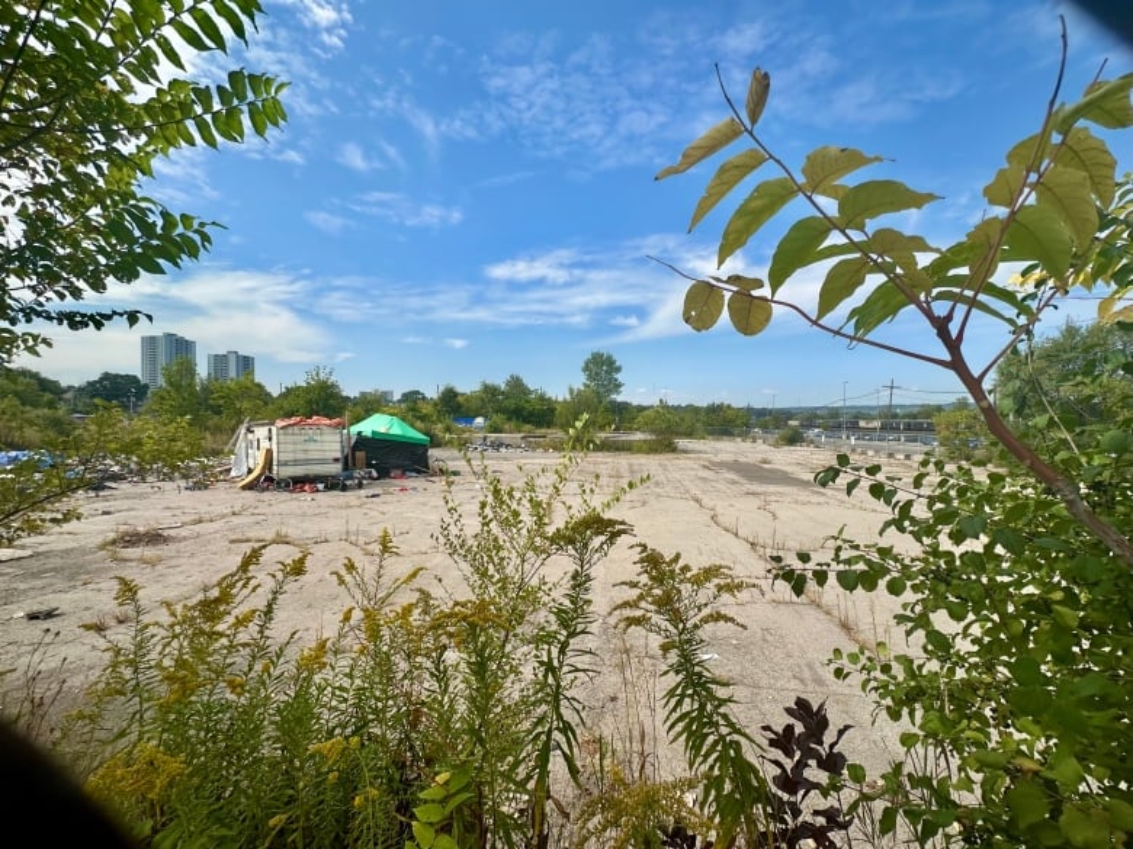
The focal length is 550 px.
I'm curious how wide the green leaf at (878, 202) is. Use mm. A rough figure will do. 41 millimeters
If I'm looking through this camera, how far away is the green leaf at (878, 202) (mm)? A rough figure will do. 665 millimeters
